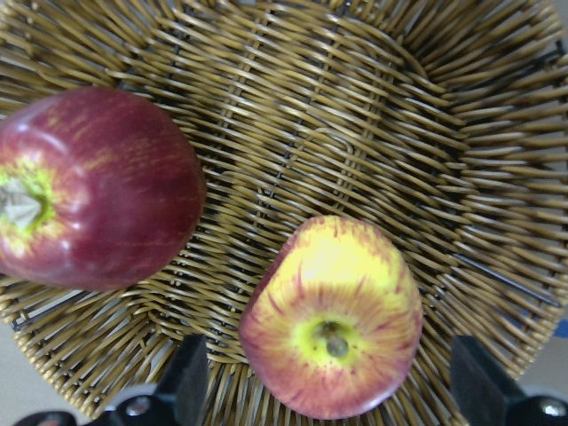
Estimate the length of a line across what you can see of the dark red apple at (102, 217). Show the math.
Real span ≈ 7.1 cm
Opposite edges: (102, 88), (102, 290)
Span in pixels = 290 - 88 = 202 px
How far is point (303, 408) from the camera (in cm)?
15.1
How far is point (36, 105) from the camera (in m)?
0.13
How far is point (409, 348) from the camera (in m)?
0.14
